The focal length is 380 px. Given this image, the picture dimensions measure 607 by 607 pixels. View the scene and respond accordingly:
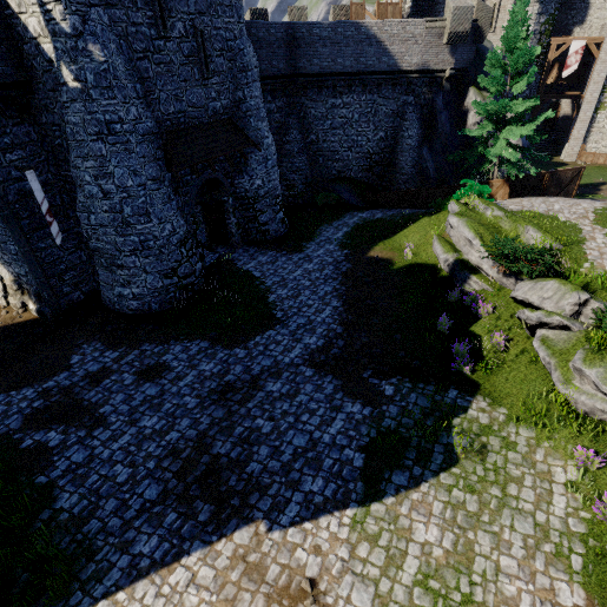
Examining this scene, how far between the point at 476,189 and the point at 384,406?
577 inches

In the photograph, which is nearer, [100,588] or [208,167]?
[100,588]

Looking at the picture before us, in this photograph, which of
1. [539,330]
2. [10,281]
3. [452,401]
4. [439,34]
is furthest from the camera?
[439,34]

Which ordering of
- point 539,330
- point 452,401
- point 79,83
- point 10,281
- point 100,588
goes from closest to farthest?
point 100,588 < point 452,401 < point 539,330 < point 79,83 < point 10,281

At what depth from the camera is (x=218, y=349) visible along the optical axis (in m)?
14.3

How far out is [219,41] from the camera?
18.0 m

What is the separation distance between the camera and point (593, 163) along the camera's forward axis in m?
37.0

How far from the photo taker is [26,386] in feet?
42.8

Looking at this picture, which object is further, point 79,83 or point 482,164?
point 482,164

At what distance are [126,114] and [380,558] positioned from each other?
1558 centimetres

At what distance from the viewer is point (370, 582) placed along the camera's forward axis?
7.12m

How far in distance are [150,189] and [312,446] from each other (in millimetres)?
11412

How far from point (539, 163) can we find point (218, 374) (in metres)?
39.2

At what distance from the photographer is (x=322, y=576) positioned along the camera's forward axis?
725cm

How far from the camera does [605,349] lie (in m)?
10.1

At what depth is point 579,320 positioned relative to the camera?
1129 cm

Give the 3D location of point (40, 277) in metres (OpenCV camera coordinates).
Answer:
(-10.73, -1.01, 15.79)

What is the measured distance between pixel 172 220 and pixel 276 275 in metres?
5.43

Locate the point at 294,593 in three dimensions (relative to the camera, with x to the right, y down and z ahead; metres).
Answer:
(-0.18, 5.70, 7.03)

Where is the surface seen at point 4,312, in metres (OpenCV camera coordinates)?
(-13.68, 0.49, 17.59)

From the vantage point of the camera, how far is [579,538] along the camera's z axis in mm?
7613

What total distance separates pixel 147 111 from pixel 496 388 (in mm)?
16006

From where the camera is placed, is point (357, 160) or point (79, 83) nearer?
point (79, 83)
